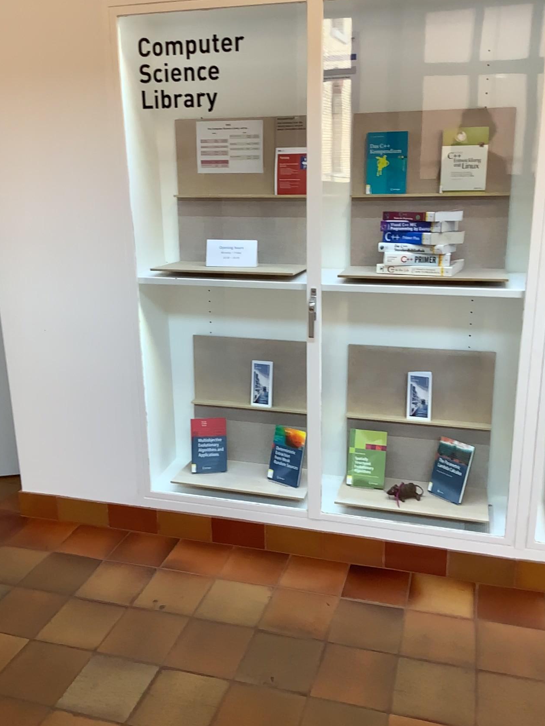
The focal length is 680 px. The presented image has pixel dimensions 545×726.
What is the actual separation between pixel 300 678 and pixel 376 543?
2.35ft

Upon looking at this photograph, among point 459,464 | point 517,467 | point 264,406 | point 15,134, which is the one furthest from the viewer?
point 264,406

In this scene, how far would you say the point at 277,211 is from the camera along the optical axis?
112 inches

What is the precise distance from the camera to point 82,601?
2587 millimetres

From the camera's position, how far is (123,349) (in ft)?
9.35

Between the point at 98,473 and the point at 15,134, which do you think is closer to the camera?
the point at 15,134

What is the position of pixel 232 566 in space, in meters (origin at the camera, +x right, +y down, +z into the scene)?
(-0.16, 0.83, 2.81)

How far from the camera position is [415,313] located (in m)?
2.87

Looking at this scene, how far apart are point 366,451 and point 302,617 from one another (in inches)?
30.5

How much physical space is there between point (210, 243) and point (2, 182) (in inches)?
35.0

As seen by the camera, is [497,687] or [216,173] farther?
[216,173]

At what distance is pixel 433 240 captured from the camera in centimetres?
250

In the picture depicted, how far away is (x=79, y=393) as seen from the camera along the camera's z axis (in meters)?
2.98

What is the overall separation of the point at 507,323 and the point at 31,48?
2.17 m

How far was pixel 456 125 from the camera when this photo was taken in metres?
2.57

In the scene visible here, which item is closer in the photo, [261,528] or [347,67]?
[347,67]

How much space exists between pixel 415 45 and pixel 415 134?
0.33 metres

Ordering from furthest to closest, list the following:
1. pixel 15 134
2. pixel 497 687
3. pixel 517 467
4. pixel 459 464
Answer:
1. pixel 459 464
2. pixel 15 134
3. pixel 517 467
4. pixel 497 687

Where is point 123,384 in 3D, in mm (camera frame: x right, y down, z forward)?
(-632, 89, 2896)

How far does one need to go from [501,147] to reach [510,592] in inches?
66.7

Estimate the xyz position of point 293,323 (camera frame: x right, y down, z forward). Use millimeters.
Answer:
(93, -176, 3017)

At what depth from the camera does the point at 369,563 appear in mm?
2795

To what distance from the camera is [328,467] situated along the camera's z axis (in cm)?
285
